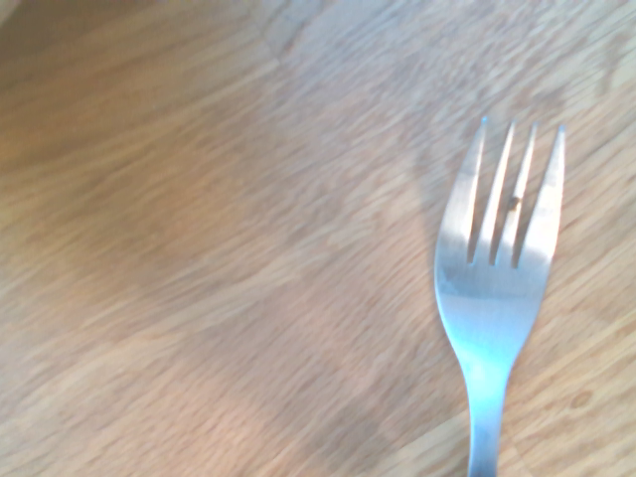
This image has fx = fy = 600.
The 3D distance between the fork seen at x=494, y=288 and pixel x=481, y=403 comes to 3.0 centimetres.
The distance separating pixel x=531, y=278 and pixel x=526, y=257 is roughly 0.6 centimetres.
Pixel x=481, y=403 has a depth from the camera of 15.6 centimetres.
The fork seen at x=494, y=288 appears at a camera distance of 15.7 centimetres.
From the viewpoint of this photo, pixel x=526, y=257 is 15.8 centimetres away.
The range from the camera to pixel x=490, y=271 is 15.8 centimetres.
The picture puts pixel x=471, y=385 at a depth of 15.6 centimetres.
